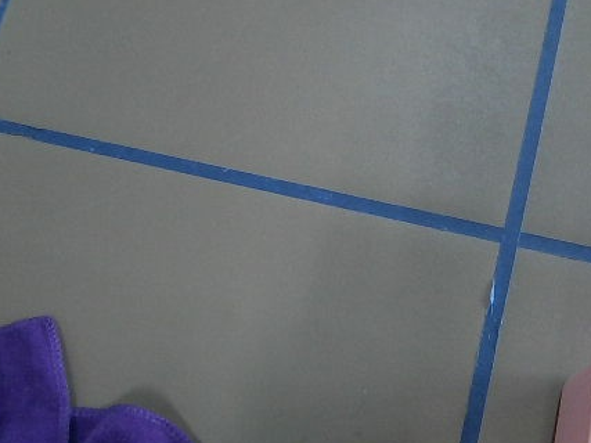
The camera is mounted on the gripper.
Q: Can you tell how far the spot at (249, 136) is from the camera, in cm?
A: Depth: 44.9 centimetres.
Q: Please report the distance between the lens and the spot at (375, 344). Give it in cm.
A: Roughly 39.2 centimetres.
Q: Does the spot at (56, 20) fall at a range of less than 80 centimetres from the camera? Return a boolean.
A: True
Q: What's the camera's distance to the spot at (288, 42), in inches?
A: I'd say 18.4 inches.
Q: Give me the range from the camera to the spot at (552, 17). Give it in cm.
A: Estimated at 44.3 centimetres.
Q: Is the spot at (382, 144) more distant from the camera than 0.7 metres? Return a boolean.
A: False
